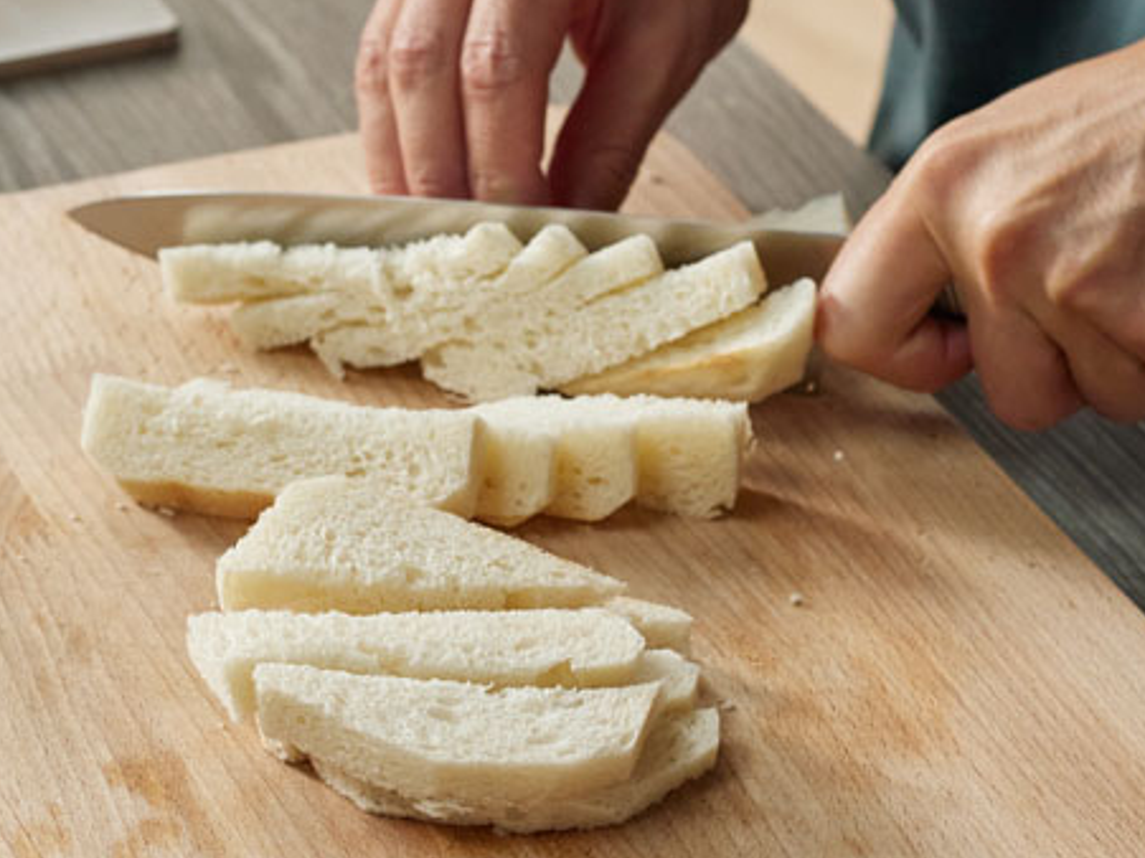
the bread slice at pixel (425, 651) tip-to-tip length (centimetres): 11.1
